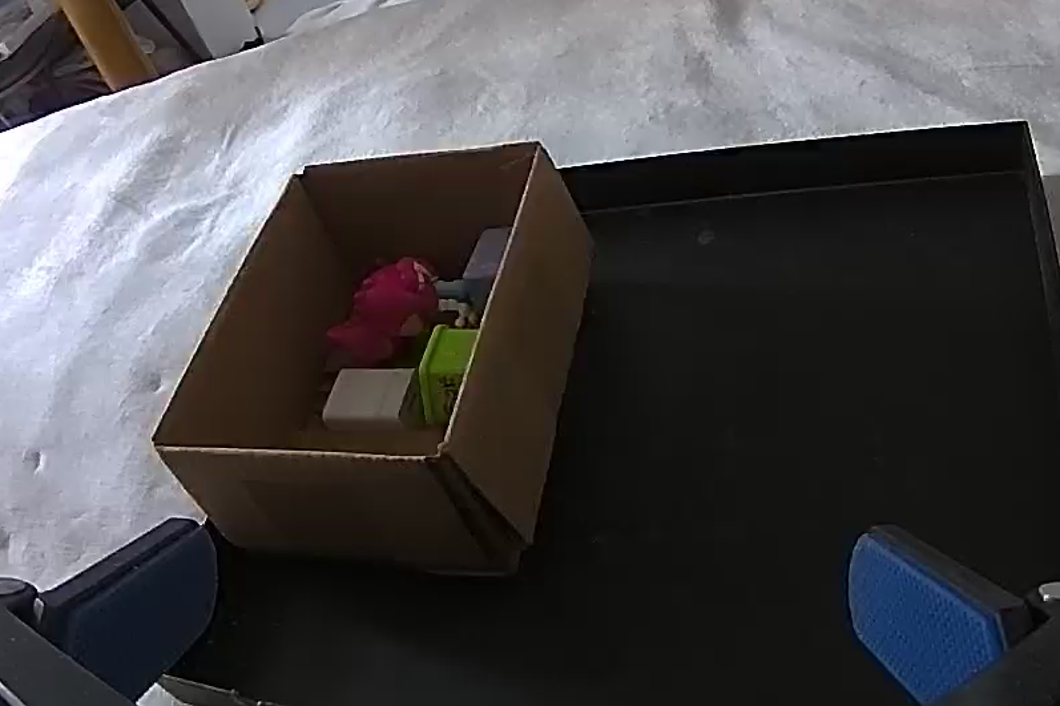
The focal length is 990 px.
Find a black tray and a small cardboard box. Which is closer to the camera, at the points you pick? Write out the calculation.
Black tray: at (822, 342), depth ≈ 44.5 cm
Small cardboard box: at (423, 497), depth ≈ 36.3 cm
Comparison: 36.3 < 44.5
Answer: small cardboard box
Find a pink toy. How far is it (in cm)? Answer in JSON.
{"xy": [394, 306], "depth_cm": 48.5}
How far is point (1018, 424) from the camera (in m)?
0.375
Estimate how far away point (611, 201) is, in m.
0.559
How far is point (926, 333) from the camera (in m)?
0.427
